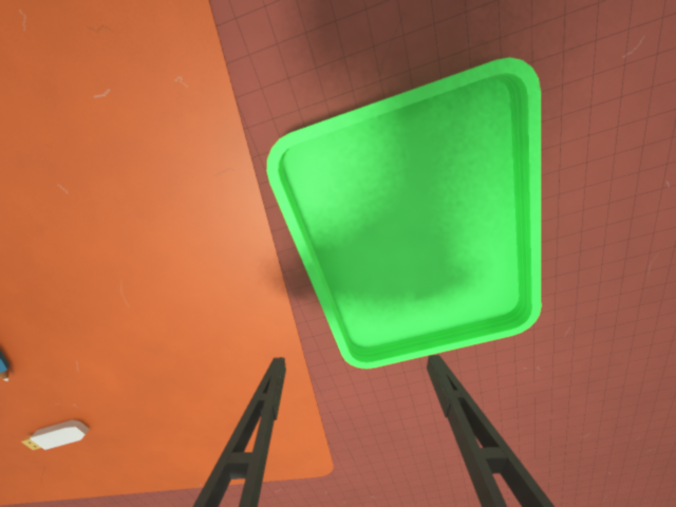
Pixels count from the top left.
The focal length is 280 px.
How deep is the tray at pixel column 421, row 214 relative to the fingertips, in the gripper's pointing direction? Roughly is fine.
About 4 cm
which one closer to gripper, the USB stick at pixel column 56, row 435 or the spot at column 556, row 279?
The spot at column 556, row 279
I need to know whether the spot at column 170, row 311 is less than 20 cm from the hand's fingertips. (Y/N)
Y
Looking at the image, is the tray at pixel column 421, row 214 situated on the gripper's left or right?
Right
